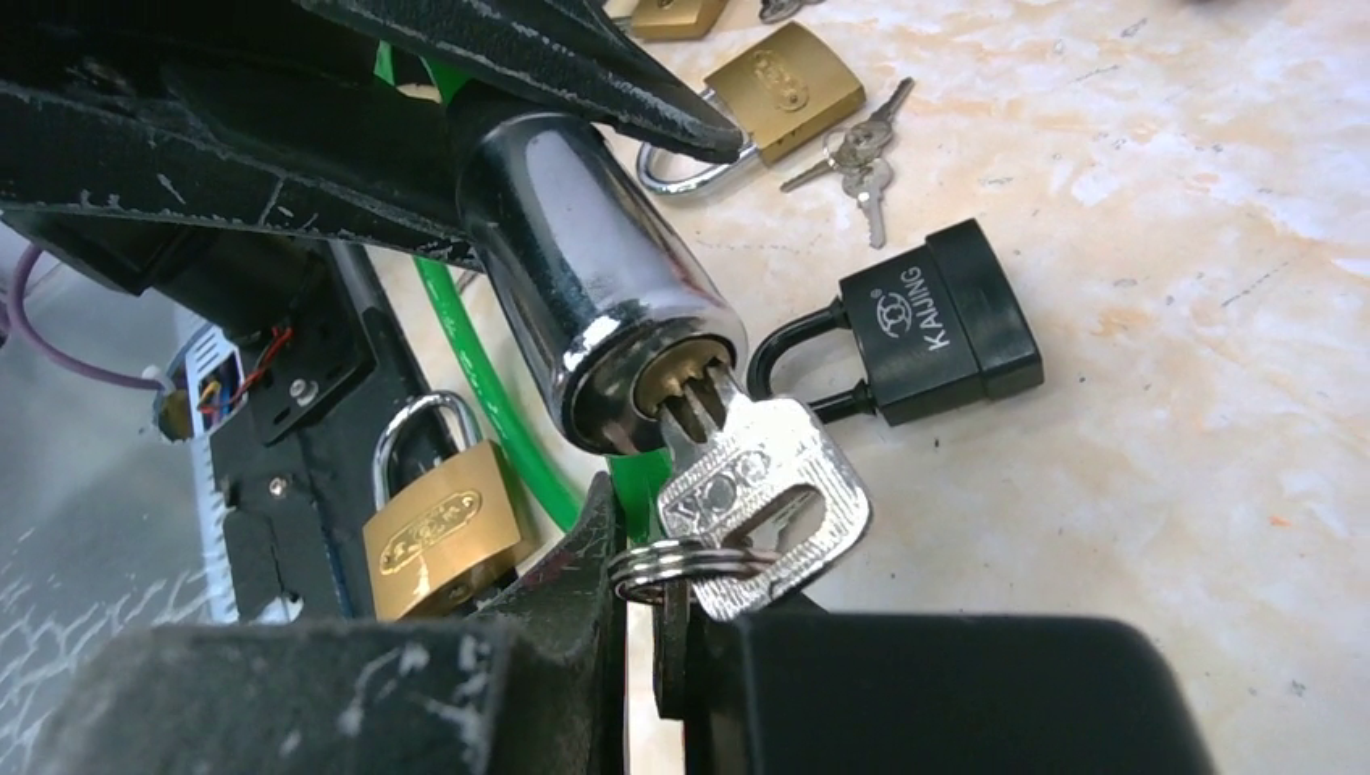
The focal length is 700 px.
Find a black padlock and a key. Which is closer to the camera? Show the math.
Black padlock: at (929, 310), depth ≈ 21.1 cm
Key: at (758, 456), depth ≈ 6.2 cm
Comparison: 6.2 < 21.1
Closer: key
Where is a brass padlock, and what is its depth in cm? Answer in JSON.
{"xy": [445, 541], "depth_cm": 25.5}
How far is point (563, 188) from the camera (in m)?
0.08
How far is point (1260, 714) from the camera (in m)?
0.16
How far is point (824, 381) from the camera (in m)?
0.24
